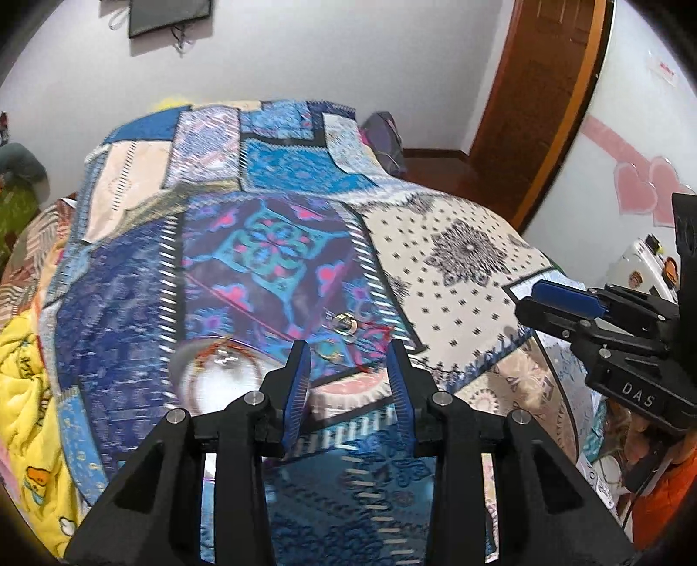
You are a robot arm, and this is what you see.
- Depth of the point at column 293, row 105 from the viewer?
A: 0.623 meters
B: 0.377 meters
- A
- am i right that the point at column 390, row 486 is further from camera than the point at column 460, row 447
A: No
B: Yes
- B
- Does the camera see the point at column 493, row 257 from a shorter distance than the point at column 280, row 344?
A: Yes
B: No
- B
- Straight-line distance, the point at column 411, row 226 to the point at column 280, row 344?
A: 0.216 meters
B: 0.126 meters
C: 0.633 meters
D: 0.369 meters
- A
